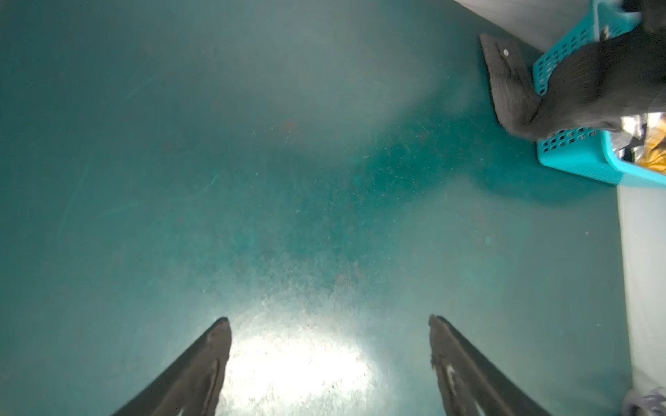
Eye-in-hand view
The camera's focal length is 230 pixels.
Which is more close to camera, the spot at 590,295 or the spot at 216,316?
spot at 216,316
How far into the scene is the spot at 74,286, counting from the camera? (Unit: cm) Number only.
20.0
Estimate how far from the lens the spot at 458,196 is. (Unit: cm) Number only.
35.0
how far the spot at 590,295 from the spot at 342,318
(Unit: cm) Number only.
49.2
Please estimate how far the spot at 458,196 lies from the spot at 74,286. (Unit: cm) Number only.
44.6
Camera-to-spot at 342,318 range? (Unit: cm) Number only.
27.3
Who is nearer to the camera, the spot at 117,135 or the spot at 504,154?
spot at 117,135
